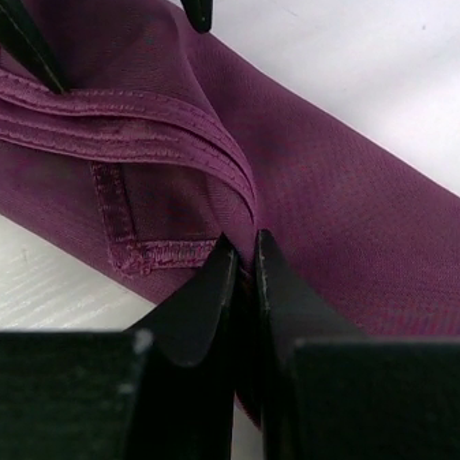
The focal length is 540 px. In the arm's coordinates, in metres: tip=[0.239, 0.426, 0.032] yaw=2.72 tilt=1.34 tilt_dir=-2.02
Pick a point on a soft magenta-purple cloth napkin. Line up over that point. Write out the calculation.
Soft magenta-purple cloth napkin: pixel (175, 148)
Where the gripper would land: (242, 256)
Offset right in the picture ≈ -0.020 m
Offset up in the picture ≈ 0.024 m
Picture right, in the arm's axes = (cos(yaw), sin(yaw)) = (cos(2.72), sin(2.72)) = (-0.912, 0.409)
Picture up, in the arm's axes = (-sin(yaw), cos(yaw)) = (-0.409, -0.912)
Move = offset right · picture right + offset up · picture up = -0.020 · (-0.912, 0.409) + 0.024 · (-0.409, -0.912) = (0.008, -0.030) m
Target = tip + move = (0.239, 0.426) + (0.008, -0.030) = (0.247, 0.396) m
Distance to move = √(0.008² + (-0.030)²) = 0.031 m
Lined up before moving (within 0.02 m)? 0.031 ≥ 0.02, so no
